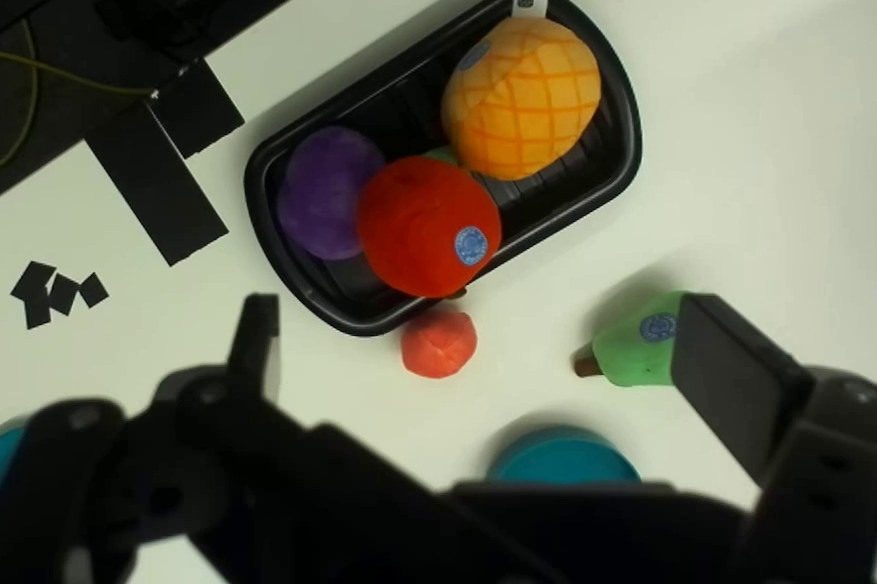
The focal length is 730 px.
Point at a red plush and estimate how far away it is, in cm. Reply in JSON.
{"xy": [428, 217], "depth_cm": 39.3}
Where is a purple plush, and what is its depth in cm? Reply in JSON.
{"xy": [334, 162], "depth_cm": 44.4}
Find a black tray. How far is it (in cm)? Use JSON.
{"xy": [388, 105], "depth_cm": 47.8}
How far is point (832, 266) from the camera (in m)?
0.517
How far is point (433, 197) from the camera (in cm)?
39.6
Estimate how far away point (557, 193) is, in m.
0.493
